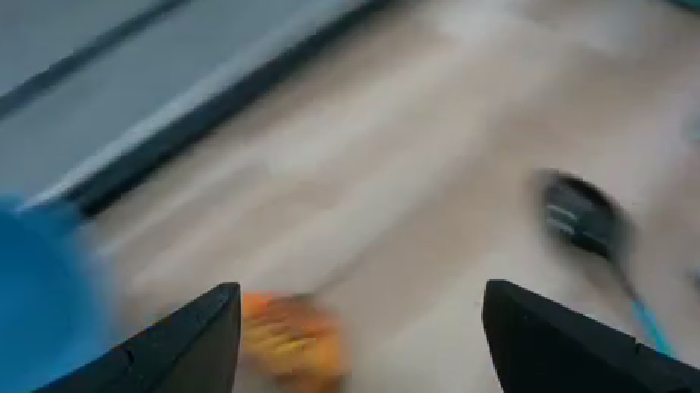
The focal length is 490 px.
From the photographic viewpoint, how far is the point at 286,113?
1.161ft

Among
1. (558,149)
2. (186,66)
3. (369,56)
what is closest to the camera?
(558,149)

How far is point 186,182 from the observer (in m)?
0.330

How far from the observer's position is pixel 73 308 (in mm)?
286

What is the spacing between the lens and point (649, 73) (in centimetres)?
36.1

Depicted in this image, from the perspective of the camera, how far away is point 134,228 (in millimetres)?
316

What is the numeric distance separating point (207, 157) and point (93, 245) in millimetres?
95

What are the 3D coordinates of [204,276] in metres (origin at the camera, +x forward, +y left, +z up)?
(0.301, 0.091, -0.050)

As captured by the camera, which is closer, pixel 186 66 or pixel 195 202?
pixel 195 202

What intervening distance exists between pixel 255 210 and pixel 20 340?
6.38 inches

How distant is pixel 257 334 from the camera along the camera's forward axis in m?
0.199

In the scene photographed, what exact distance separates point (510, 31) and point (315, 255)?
228 mm

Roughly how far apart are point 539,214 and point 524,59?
0.404 ft

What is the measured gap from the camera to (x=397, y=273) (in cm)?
30.0

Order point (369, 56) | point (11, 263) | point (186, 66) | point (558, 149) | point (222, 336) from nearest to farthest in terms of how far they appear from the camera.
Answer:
point (222, 336), point (11, 263), point (558, 149), point (369, 56), point (186, 66)

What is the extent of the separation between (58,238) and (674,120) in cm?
38.8

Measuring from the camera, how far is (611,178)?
32.6 cm

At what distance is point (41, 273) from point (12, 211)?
0.185 feet

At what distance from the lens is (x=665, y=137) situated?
0.338 metres

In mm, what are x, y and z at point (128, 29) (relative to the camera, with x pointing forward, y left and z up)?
(1585, 728, 547)

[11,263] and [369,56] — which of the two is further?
[369,56]

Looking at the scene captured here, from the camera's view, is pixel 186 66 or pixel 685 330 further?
pixel 186 66

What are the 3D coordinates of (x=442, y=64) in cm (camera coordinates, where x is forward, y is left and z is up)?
(36.9, -6.7, 9.6)
